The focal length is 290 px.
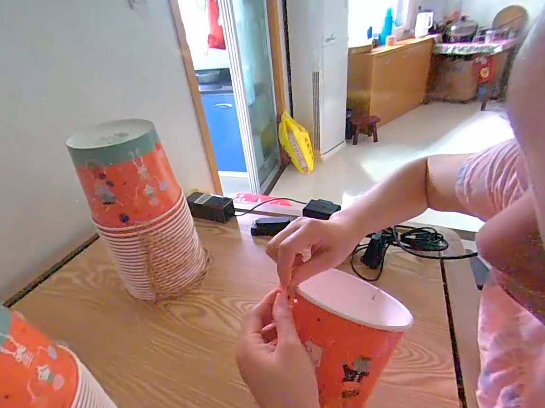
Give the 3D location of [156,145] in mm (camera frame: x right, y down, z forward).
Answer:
(-191, -96, 481)

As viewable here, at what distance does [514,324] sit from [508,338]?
19mm

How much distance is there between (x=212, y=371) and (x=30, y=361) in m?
0.242

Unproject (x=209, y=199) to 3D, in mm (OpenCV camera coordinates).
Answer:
(-168, -11, 770)

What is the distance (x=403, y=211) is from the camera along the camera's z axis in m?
0.432

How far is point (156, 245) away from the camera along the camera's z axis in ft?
1.657

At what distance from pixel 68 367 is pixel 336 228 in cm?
33.2

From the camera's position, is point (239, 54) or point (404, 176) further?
point (239, 54)

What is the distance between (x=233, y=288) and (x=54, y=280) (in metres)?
0.411

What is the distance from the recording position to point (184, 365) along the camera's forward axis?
45.2 centimetres

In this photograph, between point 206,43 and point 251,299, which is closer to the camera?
point 251,299

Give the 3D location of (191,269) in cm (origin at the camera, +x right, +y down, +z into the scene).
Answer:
(-15.9, 12.9, 57.3)

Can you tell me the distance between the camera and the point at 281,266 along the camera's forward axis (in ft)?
0.998

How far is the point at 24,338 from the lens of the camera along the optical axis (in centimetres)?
27.7

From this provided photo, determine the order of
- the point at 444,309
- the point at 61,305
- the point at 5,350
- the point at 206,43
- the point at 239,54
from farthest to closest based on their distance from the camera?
the point at 206,43
the point at 239,54
the point at 61,305
the point at 444,309
the point at 5,350

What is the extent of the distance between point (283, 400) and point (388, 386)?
0.145 meters

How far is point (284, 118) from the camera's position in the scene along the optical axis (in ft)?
7.872

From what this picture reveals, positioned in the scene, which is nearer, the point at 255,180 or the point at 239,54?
the point at 239,54

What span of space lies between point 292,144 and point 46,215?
6.895 ft

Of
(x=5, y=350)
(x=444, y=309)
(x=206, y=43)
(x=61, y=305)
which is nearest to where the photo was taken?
(x=5, y=350)

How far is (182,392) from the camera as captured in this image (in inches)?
16.44

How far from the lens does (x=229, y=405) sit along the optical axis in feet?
1.305

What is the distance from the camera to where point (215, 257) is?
0.659 m
